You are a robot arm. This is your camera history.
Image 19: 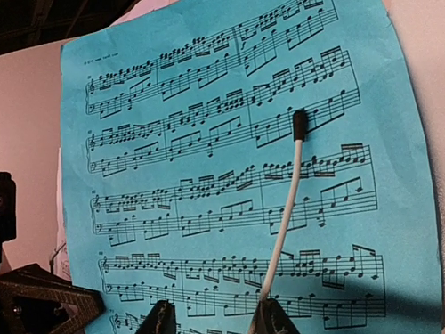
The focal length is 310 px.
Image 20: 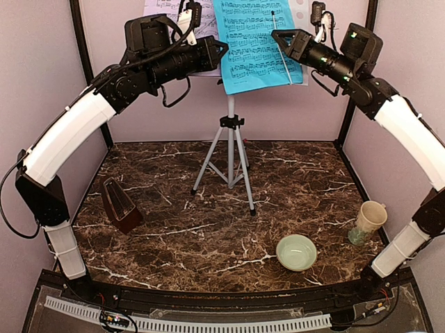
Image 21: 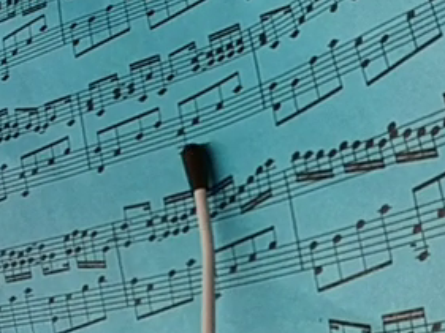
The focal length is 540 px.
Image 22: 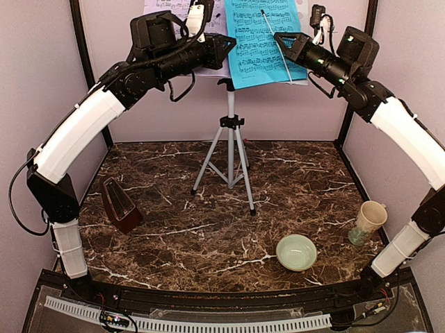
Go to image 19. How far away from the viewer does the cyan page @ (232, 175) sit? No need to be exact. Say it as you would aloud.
Six inches.
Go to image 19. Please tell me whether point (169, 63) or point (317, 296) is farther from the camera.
Point (169, 63).
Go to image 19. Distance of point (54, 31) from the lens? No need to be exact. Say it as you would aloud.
One hundred twenty-six inches.
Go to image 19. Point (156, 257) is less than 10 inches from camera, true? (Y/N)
Y.
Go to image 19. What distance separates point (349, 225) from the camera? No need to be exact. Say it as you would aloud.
Four inches.
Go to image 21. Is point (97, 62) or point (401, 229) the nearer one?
Point (401, 229).
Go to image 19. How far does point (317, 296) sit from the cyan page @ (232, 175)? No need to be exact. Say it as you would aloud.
Three inches.
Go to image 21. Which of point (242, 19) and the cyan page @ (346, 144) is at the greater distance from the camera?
Point (242, 19).
